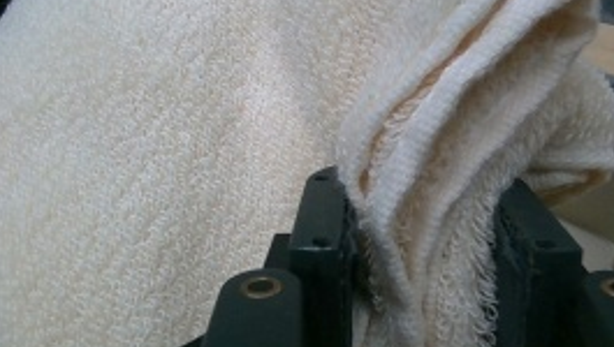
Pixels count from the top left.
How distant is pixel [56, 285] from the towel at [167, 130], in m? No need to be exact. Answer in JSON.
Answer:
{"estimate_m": 0.04}
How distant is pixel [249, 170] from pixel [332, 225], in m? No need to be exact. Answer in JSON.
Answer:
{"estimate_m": 0.03}
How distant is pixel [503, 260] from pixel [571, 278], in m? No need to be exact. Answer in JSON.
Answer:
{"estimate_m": 0.01}
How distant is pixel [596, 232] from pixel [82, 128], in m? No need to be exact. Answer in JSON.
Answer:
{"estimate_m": 0.22}
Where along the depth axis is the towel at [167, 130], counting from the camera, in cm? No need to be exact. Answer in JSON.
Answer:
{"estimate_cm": 10}
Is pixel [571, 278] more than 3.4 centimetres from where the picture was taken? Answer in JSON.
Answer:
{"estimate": true}
